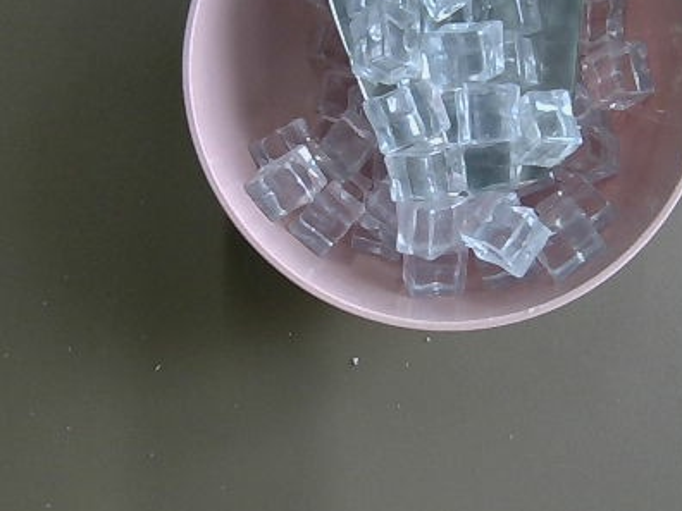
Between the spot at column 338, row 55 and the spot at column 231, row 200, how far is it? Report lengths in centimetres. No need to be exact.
About 10 centimetres.
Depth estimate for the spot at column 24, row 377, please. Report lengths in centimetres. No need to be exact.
I'd estimate 41 centimetres.
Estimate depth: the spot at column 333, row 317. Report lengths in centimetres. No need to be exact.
39 centimetres, roughly.
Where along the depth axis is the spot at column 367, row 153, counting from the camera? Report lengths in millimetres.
Roughly 337 millimetres from the viewpoint.
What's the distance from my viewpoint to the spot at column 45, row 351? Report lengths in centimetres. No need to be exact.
41 centimetres, roughly.
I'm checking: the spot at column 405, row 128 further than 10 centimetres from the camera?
Yep.
